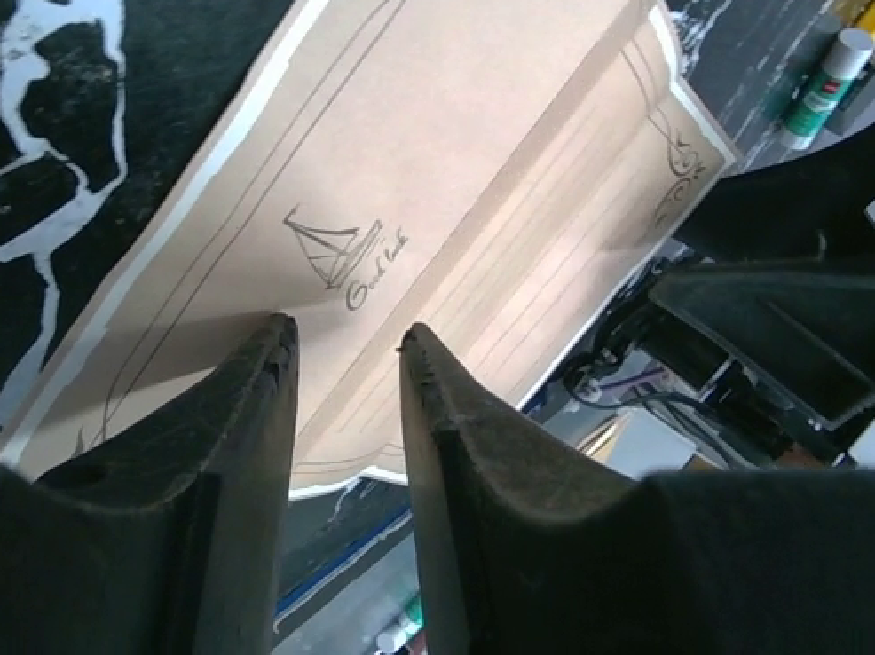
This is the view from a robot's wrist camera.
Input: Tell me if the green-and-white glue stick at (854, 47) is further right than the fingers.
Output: Yep
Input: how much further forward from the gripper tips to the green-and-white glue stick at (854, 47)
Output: About 26.9 cm
